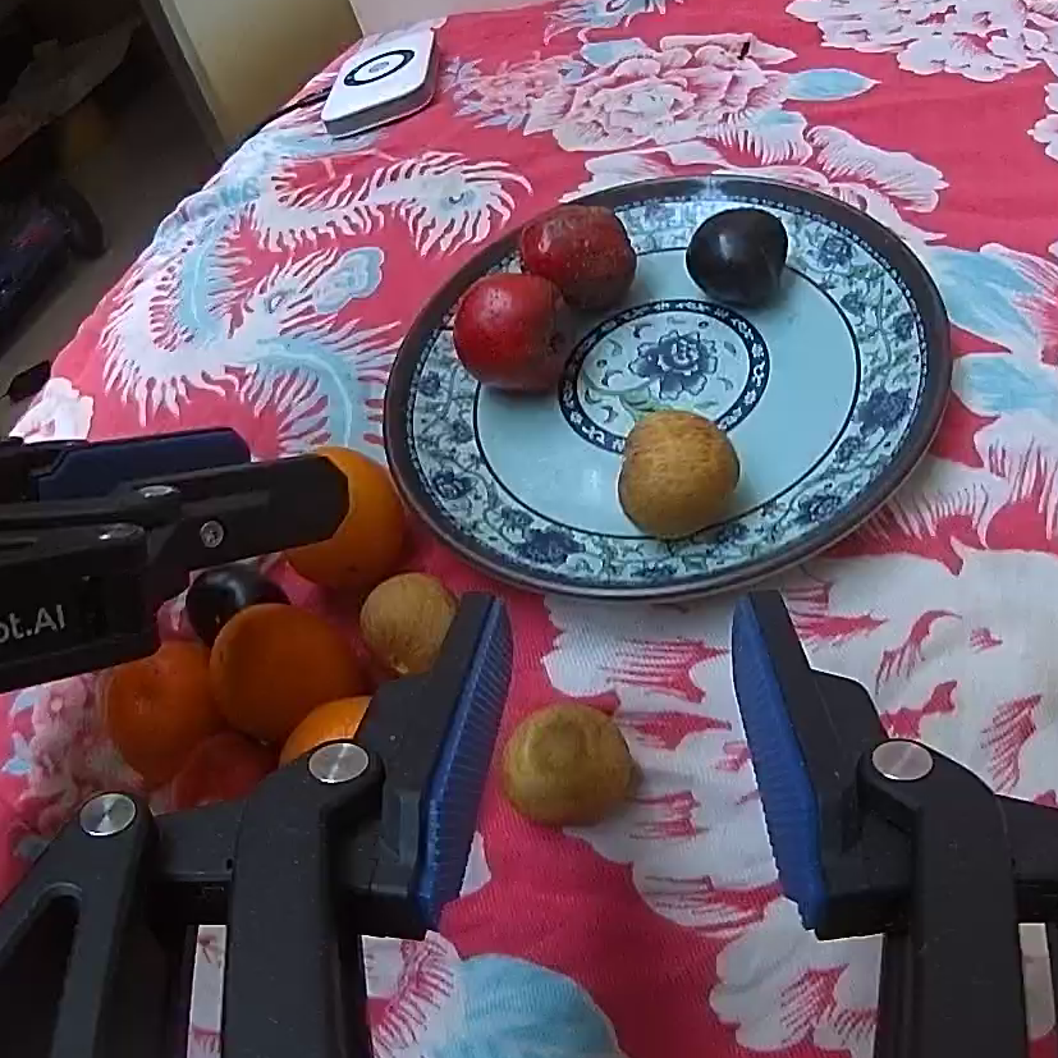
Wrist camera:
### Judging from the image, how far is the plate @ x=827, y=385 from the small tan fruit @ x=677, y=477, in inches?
About 2.2 inches, straight-line.

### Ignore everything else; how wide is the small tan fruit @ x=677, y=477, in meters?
That'd be about 0.024 meters.

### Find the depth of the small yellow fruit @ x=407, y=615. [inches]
I'd say 6.1 inches.

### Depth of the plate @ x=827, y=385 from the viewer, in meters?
0.193 meters or so.

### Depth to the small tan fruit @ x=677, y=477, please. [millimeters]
Close to 161 millimeters.

